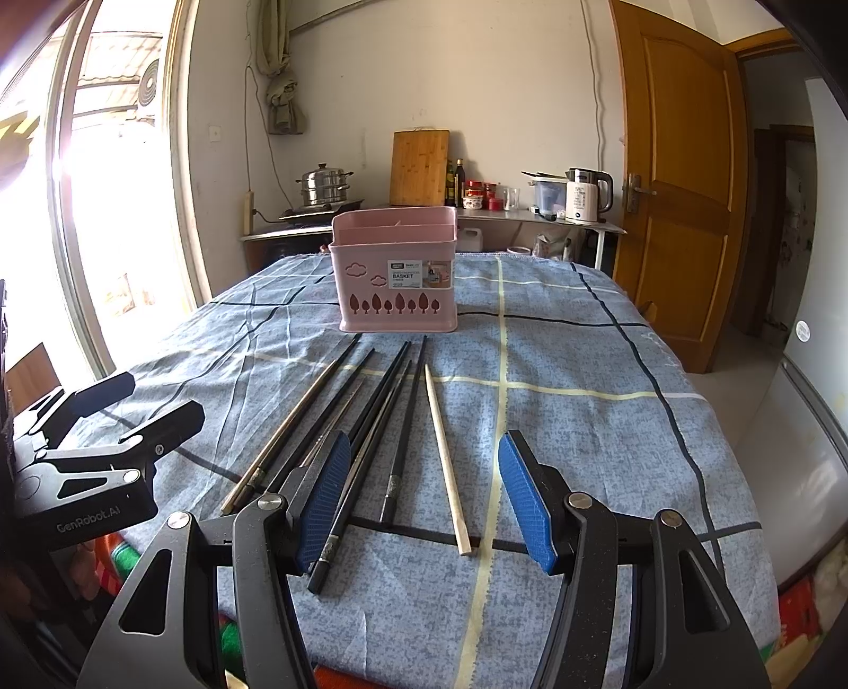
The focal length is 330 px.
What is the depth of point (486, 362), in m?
0.32
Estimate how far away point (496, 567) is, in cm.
14.8
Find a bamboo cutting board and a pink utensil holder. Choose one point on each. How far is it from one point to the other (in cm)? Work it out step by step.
Bamboo cutting board: pixel (419, 154), depth ≈ 148.9 cm
Pink utensil holder: pixel (392, 257), depth ≈ 35.0 cm
Offset in the image plane ≈ 95.5 cm
Depth offset = 148.9 - 35.0 = 113.9 cm
Straight-line distance = √(offset in the image plane² + depth offset²) = √(95.5² + 113.9²) = 148.6 cm
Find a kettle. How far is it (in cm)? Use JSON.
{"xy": [581, 190], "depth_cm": 107.3}
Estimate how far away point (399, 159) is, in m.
1.53
